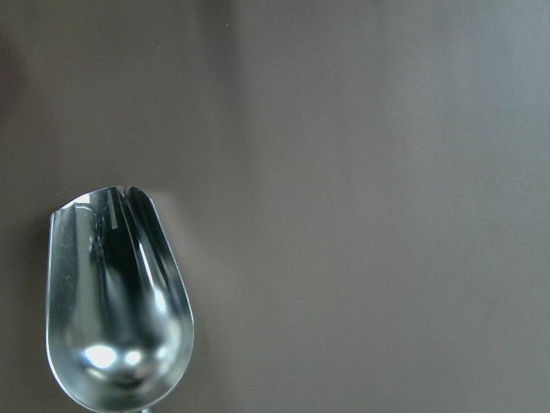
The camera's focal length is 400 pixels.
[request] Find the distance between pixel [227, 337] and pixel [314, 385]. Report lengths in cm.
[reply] 7.8 centimetres.
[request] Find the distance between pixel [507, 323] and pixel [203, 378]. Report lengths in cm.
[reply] 24.0 centimetres.
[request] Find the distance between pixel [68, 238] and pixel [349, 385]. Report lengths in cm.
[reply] 23.4 centimetres.
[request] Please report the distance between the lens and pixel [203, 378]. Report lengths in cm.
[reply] 30.5 centimetres.
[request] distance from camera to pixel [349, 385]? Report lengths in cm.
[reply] 30.9 centimetres.
